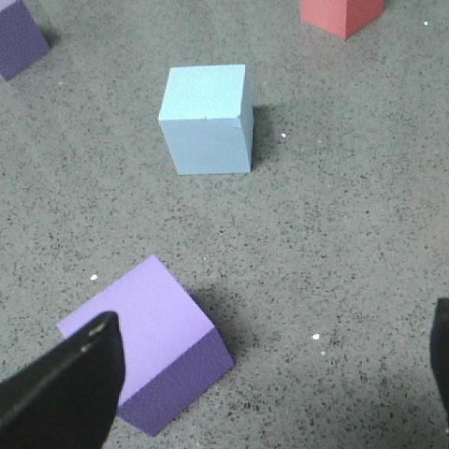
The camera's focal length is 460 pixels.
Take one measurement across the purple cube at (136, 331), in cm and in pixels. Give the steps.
Physical span ≈ 8.3 cm
Opposite edges: (105, 289), (191, 403)
Apparent span = √((191 - 105)² + (403 - 289)²) = 143 px
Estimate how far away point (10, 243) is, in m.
0.354
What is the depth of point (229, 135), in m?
0.342
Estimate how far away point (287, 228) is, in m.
0.339
